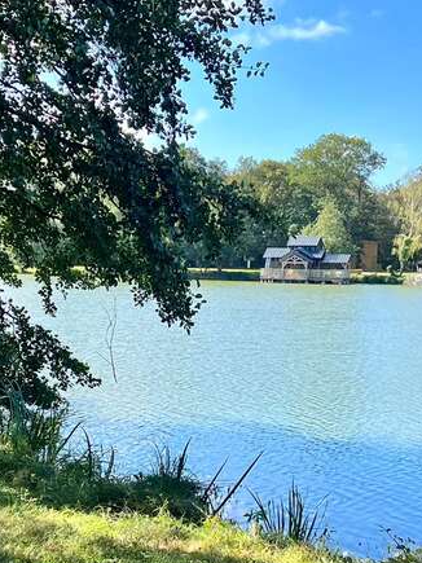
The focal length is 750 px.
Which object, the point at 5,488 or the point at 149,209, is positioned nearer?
the point at 5,488

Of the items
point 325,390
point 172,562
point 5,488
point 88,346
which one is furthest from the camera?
point 88,346

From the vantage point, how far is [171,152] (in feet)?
27.2

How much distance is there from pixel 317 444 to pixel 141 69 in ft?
23.8

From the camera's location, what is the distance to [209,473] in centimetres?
1047

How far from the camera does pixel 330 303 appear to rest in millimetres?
50761

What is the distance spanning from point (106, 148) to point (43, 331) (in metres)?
3.15

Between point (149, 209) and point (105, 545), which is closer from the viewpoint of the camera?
point (105, 545)

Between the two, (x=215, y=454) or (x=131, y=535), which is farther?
(x=215, y=454)

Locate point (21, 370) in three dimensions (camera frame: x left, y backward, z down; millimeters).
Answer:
(2503, -9833, 1181)

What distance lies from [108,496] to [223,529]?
1440mm

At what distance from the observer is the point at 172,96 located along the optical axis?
819cm

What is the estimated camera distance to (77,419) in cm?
1312

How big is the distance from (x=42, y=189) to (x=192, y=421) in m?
6.17

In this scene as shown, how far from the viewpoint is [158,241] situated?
8.22 metres

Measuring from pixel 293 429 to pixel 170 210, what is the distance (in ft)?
21.5

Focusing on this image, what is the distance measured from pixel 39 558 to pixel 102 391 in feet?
35.4

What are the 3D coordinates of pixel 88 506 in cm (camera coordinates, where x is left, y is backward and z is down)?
(118, -705, 217)

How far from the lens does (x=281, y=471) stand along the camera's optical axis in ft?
35.5

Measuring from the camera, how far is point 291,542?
6.74m

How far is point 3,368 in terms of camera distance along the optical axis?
9517mm

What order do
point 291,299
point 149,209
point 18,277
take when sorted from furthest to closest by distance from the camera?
point 291,299 → point 18,277 → point 149,209

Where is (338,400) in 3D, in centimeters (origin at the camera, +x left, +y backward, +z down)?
(-284, -1663, 266)
